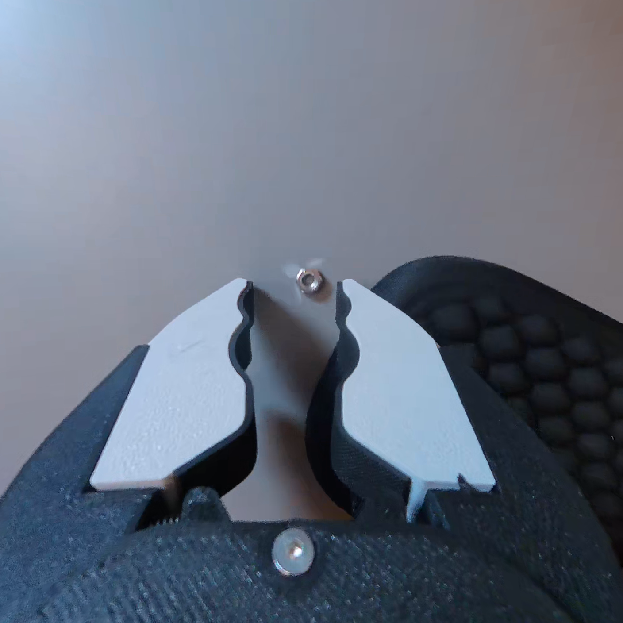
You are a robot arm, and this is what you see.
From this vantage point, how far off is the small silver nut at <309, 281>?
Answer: Maybe 15.0 cm.
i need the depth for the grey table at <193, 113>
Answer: It's about 13.1 cm away.
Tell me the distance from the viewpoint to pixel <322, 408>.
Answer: Maybe 15.0 cm.
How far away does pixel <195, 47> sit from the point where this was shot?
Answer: It's roughly 12.7 cm from the lens.
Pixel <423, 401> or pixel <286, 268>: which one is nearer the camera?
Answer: Pixel <423, 401> sits closer.
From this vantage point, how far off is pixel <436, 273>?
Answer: About 14.0 cm.
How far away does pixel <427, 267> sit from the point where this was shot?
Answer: 14.3 cm or so.
